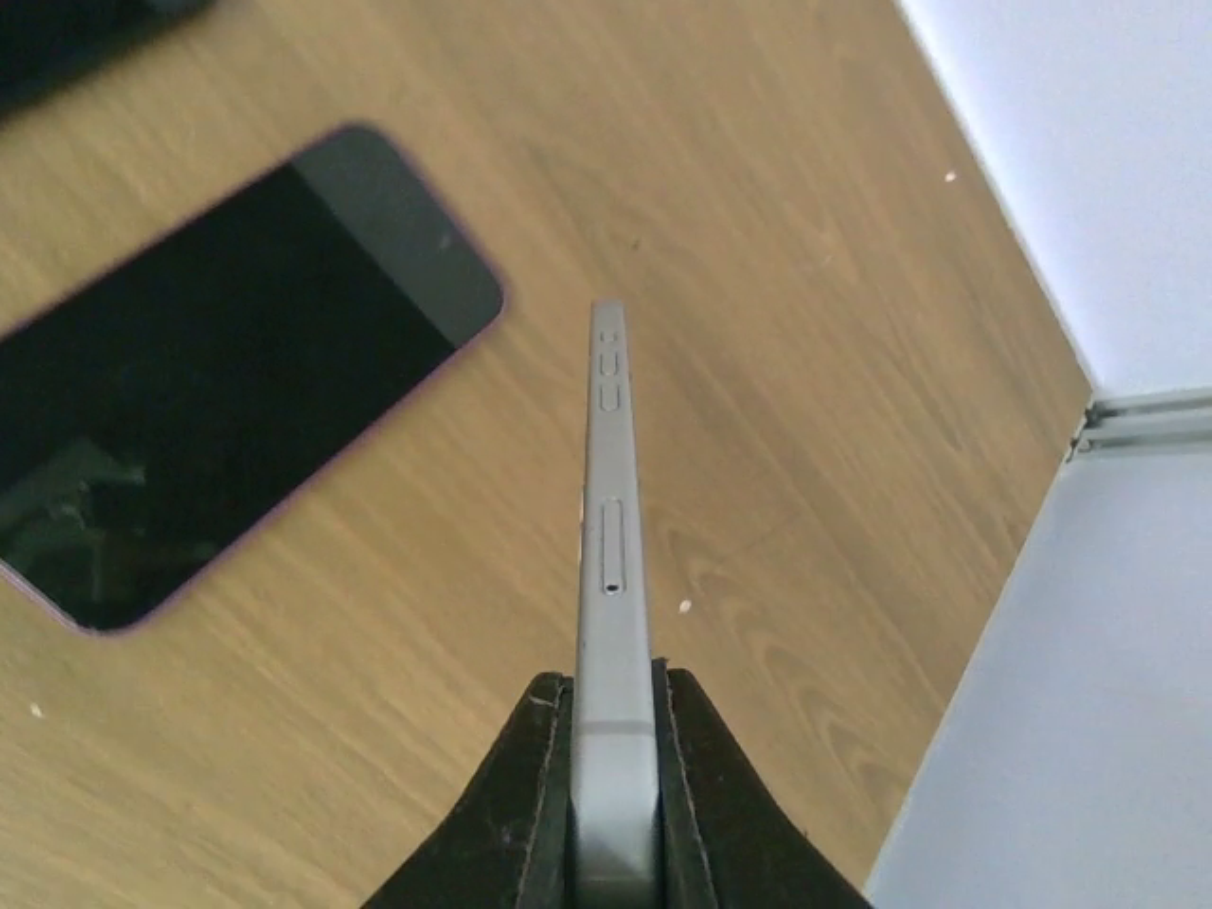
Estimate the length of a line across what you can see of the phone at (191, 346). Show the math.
Real span ≈ 6.9 cm
Edge pixels: (125, 264), (301, 484)
Span in the image = sqrt((301 - 125)^2 + (484 - 264)^2) = 282 px
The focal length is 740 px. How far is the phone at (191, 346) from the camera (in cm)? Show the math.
Depth = focal length * real span / span in the image = 740 * 6.9 / 282 = 18.1 cm
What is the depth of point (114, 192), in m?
0.187
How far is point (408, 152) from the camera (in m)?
0.230
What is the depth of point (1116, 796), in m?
0.337
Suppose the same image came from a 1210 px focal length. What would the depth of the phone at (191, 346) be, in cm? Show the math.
Depth = focal length * real span / span in the image = 1210 * 6.9 / 282 = 29.6 cm
